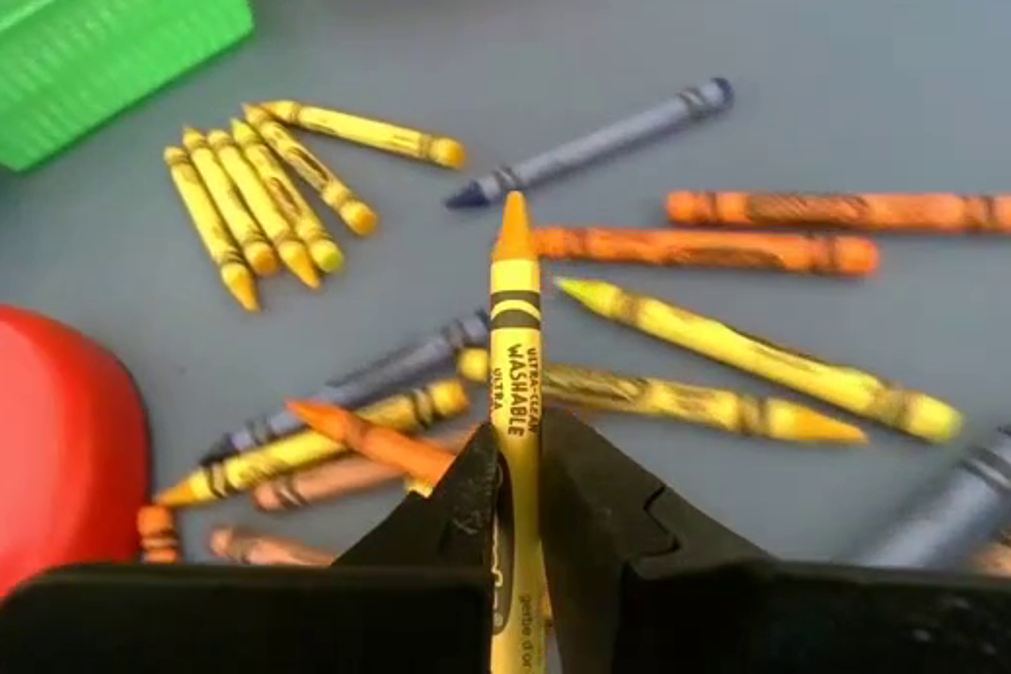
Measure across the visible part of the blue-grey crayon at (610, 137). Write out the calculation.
Real span ~ 9.2 cm
Endpoints: (446, 204), (732, 89)
Span in pixels = sqrt((732 - 446)**2 + (204 - 89)**2) = 308 px
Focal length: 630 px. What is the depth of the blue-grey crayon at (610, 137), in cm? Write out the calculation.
Depth = focal length * real span / span in pixels = 630 * 9.2 / 308 = 18.8 cm
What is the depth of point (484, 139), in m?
0.214
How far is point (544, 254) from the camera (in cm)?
18.1
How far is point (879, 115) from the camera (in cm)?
17.5
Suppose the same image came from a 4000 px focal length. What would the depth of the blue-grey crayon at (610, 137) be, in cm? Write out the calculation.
Depth = focal length * real span / span in pixels = 4000 * 9.2 / 308 = 119.5 cm
